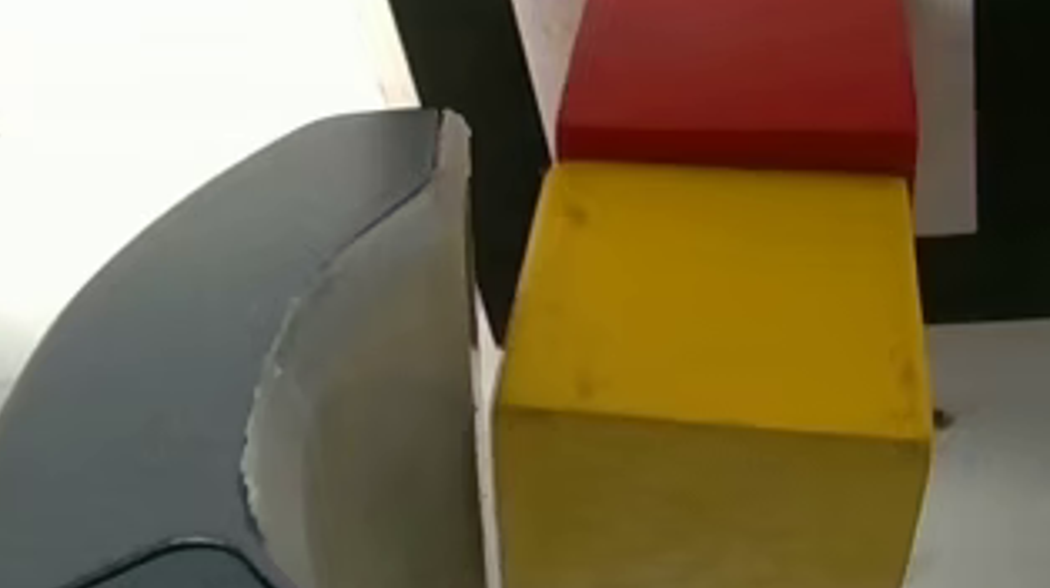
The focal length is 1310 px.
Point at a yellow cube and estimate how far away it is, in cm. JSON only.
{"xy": [710, 425], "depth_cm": 12.1}
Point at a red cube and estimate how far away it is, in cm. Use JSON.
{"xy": [703, 61], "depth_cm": 15.9}
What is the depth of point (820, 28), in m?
0.161
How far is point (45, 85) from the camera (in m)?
0.213
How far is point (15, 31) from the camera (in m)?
0.208
